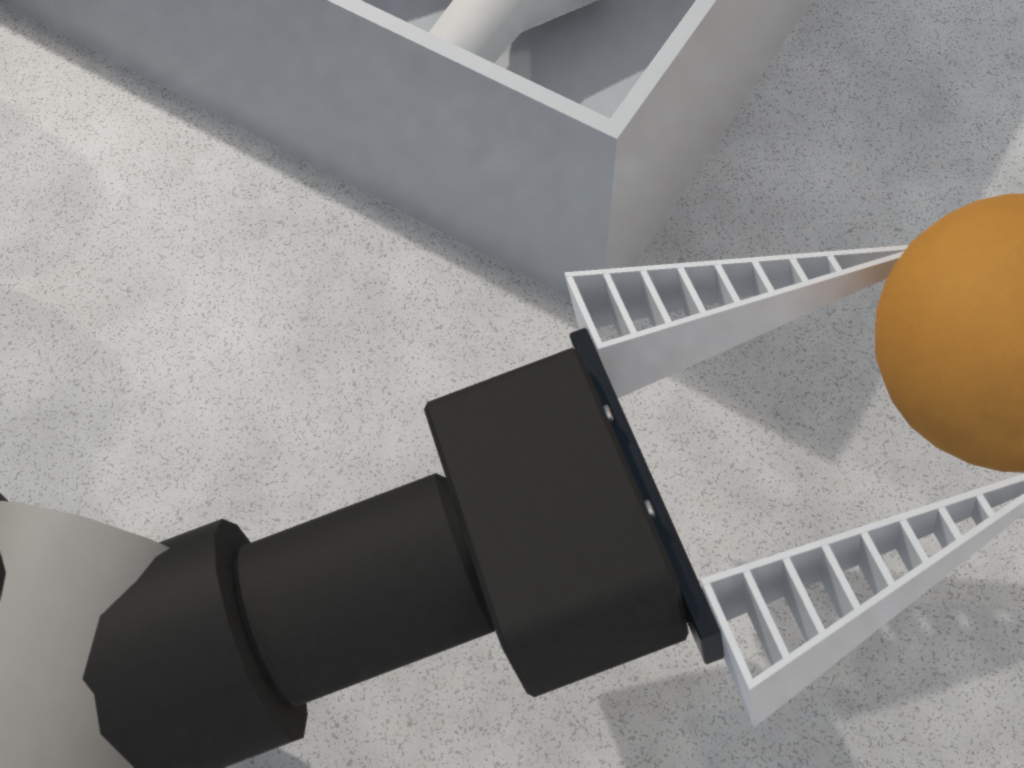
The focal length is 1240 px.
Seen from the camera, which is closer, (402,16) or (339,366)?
(339,366)

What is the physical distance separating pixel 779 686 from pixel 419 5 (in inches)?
15.51

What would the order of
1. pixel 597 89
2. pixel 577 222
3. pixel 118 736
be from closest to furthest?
pixel 118 736 → pixel 577 222 → pixel 597 89

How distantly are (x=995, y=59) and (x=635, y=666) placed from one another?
0.34 meters

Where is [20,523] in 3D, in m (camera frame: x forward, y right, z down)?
(0.346, -0.137, 0.039)

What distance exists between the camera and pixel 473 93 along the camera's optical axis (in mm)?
442

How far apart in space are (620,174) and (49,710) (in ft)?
0.83

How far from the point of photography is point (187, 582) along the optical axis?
340mm

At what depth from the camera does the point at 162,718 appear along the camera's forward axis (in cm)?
33.4

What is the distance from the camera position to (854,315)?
52.1cm

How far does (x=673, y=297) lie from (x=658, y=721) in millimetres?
156

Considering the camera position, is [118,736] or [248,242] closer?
[118,736]

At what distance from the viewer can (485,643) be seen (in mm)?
463

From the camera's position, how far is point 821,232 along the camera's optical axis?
21.24 inches

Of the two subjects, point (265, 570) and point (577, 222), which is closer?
point (265, 570)

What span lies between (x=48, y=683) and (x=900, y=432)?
33.0 cm

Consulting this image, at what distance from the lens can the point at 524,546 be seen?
33.9cm

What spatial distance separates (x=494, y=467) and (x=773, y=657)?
0.304ft

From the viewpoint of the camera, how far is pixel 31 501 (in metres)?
0.49

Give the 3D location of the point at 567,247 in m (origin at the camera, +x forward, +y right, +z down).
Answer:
(0.493, 0.022, -0.054)

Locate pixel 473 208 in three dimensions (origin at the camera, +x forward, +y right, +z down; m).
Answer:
(0.510, -0.016, -0.072)

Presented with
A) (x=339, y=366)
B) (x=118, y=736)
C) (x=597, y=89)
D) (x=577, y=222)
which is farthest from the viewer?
(x=597, y=89)

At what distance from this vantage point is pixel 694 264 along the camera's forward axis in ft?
1.30
